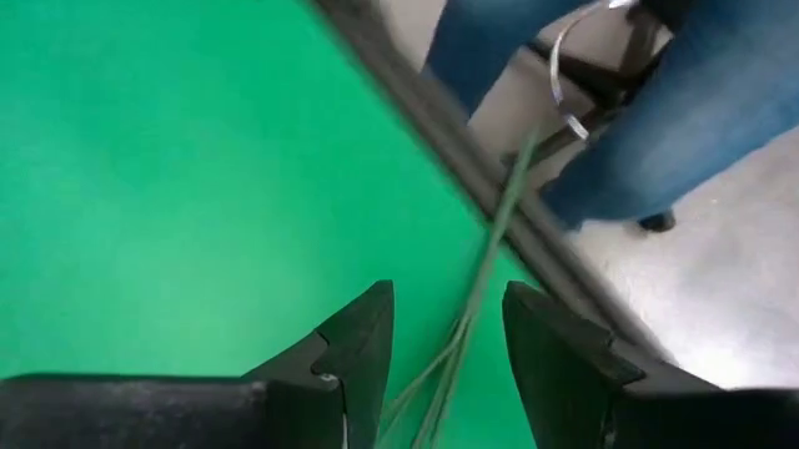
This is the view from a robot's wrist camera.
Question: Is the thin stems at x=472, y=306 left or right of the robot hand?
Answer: The answer is right.

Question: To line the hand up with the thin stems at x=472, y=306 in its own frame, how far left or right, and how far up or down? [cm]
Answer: It's 1.8 cm right and 3.0 cm down.

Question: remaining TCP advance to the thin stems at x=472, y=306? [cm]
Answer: About 4.7 cm.

